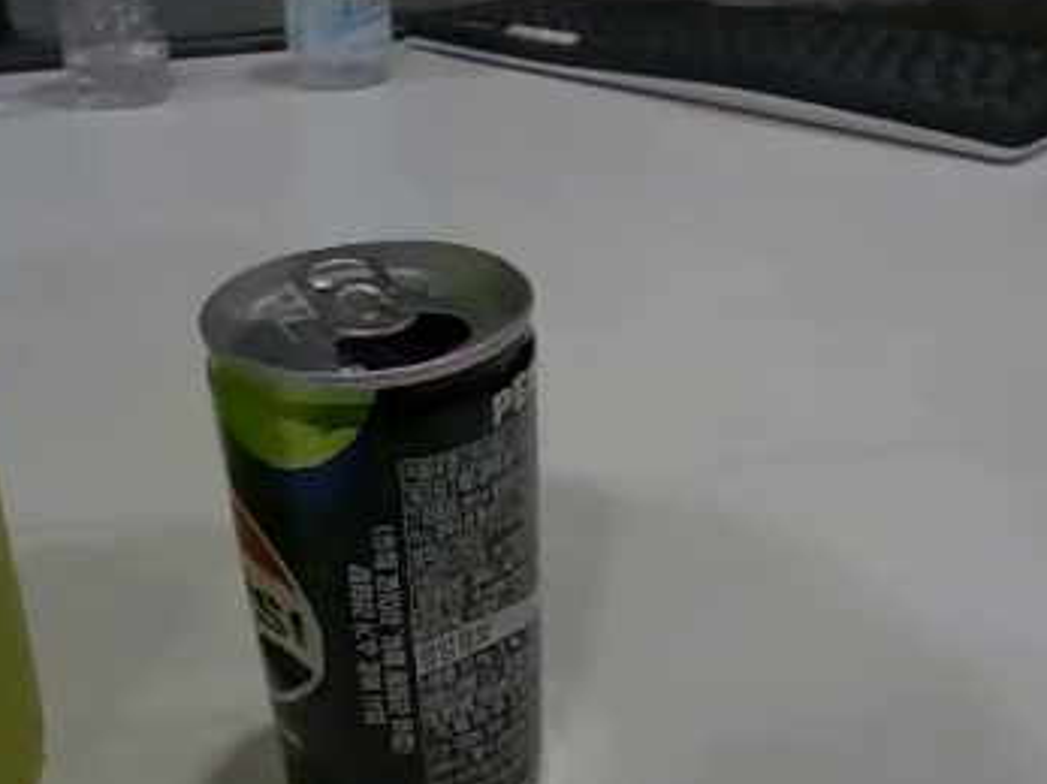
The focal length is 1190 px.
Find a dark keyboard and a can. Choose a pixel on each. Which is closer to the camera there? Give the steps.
Dark keyboard: pixel (786, 64), depth ≈ 62.5 cm
Can: pixel (378, 562), depth ≈ 18.4 cm
Compare the depths: 18.4 < 62.5
Closer: can
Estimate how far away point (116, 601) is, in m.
0.305
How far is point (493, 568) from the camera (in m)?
0.194
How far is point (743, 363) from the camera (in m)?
0.391
